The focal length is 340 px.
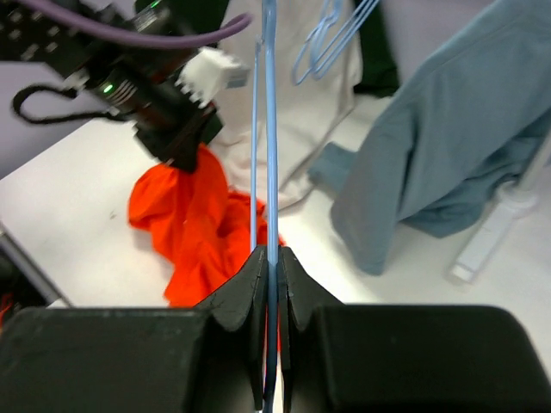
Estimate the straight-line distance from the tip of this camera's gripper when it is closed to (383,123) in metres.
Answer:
0.238

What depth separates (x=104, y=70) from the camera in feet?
0.994

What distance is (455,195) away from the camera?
513 mm

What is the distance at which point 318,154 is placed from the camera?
2.093 feet

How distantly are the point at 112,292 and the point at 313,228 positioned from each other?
0.330 metres

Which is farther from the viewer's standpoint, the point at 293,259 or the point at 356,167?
the point at 356,167

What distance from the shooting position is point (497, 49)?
0.315 meters

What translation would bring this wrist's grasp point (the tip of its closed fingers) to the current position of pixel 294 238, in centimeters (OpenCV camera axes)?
(3.6, 3.3, 39.8)

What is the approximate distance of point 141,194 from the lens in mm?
565

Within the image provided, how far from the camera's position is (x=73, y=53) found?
270mm

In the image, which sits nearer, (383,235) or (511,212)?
(383,235)

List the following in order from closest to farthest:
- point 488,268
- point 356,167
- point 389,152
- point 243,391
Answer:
point 243,391 < point 389,152 < point 356,167 < point 488,268

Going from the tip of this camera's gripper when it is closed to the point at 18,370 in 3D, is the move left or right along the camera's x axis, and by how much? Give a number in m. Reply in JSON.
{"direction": "left", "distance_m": 0.023}

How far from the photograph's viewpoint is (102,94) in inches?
12.30

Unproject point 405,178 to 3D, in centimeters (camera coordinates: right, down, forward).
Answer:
(15.1, -3.0, 38.6)

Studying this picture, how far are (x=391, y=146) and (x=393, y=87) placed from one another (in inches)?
17.63

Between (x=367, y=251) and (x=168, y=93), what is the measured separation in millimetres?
316

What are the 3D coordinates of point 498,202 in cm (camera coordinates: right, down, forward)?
(35.7, -0.4, 52.9)

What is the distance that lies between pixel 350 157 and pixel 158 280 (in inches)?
14.90

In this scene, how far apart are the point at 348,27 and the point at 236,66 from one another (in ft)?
1.186

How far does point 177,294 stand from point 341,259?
24.5cm

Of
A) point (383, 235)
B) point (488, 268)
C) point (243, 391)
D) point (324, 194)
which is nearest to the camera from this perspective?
point (243, 391)

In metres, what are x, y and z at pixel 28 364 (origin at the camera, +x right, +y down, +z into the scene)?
(-0.022, 0.015, 0.031)

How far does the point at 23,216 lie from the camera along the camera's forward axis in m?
0.628

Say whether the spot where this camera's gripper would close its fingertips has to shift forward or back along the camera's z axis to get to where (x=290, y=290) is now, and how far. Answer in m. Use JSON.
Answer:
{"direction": "back", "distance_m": 0.055}

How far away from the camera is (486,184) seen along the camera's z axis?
51.3cm

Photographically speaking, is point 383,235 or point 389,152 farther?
point 383,235
